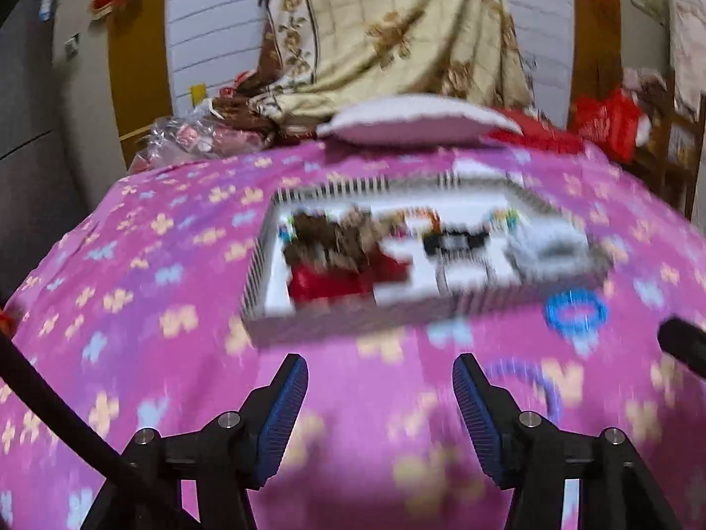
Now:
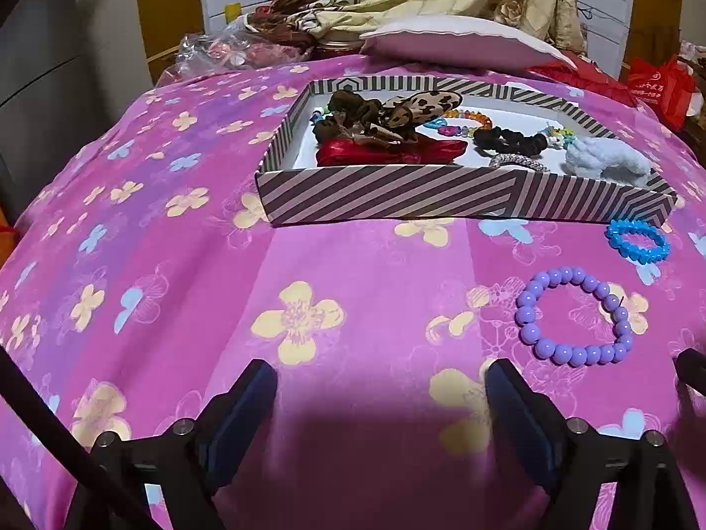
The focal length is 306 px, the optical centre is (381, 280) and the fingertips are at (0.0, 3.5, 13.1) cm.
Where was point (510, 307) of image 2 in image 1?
[453, 402]
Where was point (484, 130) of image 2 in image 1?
[432, 234]
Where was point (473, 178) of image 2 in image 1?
[419, 305]
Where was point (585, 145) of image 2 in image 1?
[523, 235]
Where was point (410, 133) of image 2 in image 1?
[364, 263]
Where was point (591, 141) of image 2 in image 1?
[529, 228]
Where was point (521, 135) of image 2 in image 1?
[466, 232]
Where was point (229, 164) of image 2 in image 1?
[210, 282]
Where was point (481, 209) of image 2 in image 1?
[430, 316]
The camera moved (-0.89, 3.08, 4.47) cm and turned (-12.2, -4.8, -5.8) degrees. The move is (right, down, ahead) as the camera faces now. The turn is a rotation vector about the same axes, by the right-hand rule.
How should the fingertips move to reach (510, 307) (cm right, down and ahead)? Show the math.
Match in image 1: (453, 402)
Lens distortion: small
Corrected for the turn = (453, 402) rotated by (12.2, 4.8, 5.8) degrees = (466, 341)
Shift in x = 466 - 510 = -44 px
Pixels from centre = 466 - 381 = 85 px
Depth = (focal length · move right - pixels from centre · move ahead) / shift = (306 · (-0.89) - 85 · 4.47) / (-44) = (-272.34 - 379.95) / (-44) = -652.29 / (-44) = 14.8 cm
Right of the camera ≈ 6.7 cm
Down from the camera ≈ 1.4 cm
Offset = (right, down, depth) - fingertips = (6.7, 1.4, 14.8) - (0.0, 3.5, 13.1) = (6.7, -2.1, 1.7) cm
Between the fingers? no
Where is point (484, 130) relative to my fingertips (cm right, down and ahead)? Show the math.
Match in image 1: (432, 234)
Lens distortion: too large to triangulate
Depth ≈ 24.2 cm
Right of the camera ≈ 9.4 cm
Down from the camera ≈ -13.5 cm
Offset = (right, down, depth) - fingertips = (9.4, -13.5, 24.2) - (0.0, 3.5, 13.1) = (9.4, -17.0, 11.1) cm
Between the fingers? no
